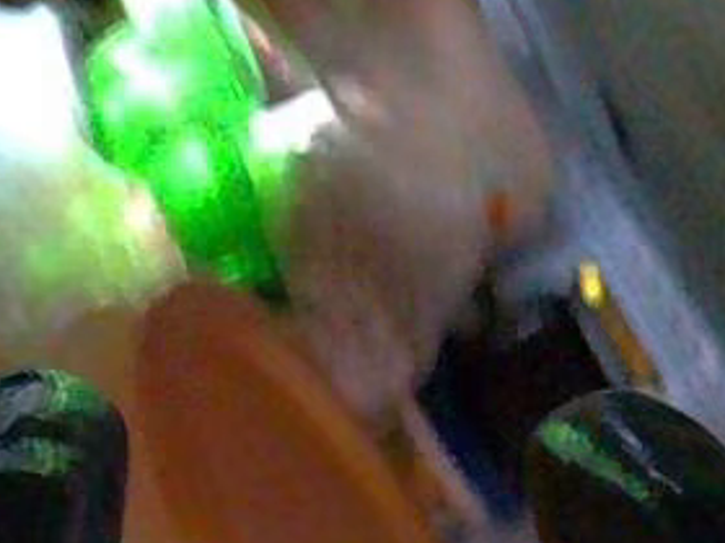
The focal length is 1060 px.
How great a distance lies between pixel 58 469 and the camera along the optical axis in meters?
0.077

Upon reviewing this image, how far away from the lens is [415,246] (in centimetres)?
41.1

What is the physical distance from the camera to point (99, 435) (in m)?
0.087

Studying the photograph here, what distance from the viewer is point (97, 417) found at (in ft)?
0.295

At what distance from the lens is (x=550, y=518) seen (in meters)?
0.100

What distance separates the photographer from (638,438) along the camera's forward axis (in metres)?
0.091

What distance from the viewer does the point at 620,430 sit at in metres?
0.093
